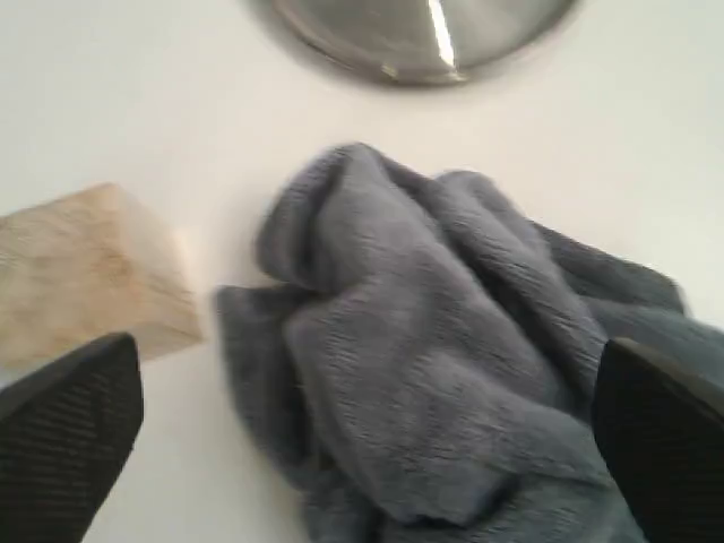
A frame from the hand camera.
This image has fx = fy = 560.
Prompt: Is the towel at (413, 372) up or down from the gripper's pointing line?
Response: down

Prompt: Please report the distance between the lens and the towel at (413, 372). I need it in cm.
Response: 24.1

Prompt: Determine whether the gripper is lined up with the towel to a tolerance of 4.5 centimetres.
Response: No

